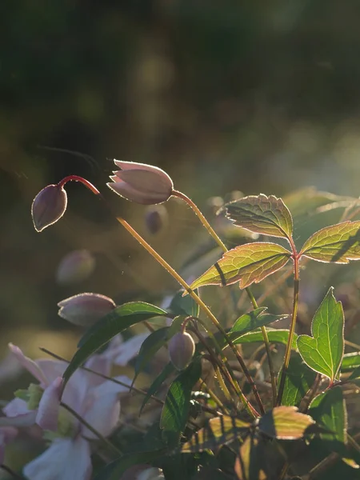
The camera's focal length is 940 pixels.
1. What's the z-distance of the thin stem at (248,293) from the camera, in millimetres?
Maybe 366 millimetres.
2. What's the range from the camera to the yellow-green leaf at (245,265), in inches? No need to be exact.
Around 14 inches.
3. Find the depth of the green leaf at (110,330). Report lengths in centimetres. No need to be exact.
The green leaf at (110,330) sits about 33 centimetres away.
